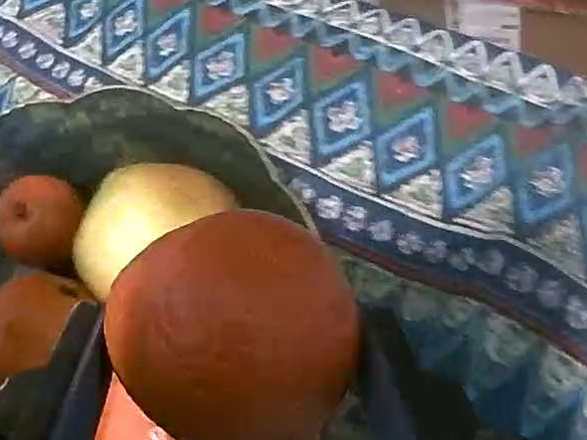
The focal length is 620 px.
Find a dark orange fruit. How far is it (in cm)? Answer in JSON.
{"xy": [233, 334], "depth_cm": 9.7}
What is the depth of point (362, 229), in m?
0.267
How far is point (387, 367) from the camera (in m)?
0.095
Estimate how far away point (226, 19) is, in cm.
33.2
